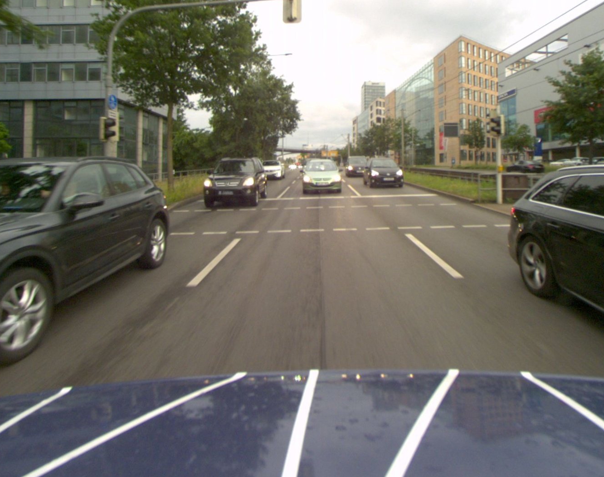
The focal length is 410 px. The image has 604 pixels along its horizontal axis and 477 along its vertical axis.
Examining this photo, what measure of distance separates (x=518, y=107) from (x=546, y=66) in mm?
9073

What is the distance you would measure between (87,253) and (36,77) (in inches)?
1641

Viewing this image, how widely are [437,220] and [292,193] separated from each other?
9.73 m

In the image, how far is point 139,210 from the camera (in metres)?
5.74

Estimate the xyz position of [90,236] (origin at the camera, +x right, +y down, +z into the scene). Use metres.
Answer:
(-2.18, -0.04, 4.41)

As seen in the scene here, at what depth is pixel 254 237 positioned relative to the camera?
9.10 meters

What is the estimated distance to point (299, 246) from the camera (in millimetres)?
8046

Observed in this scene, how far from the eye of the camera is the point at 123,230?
5.09 metres

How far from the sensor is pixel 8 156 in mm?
36991

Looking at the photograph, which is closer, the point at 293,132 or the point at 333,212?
the point at 333,212

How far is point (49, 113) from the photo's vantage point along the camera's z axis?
130 ft

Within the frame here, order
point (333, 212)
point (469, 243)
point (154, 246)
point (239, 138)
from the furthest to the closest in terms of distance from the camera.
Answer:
point (239, 138) > point (333, 212) > point (469, 243) > point (154, 246)

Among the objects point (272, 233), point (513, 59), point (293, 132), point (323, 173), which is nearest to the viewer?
point (272, 233)

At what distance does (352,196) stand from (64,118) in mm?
36932

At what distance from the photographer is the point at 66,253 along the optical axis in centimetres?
409

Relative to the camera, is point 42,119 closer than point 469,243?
No

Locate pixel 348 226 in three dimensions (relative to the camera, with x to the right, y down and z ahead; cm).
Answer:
(113, -32, 1010)

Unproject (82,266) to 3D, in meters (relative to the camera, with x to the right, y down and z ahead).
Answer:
(-2.21, 0.25, 4.35)

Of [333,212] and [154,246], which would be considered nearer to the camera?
[154,246]

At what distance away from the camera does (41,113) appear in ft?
127

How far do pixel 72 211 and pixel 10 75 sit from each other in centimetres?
4546

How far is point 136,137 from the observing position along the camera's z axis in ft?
131

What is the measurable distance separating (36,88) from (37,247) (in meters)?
40.3
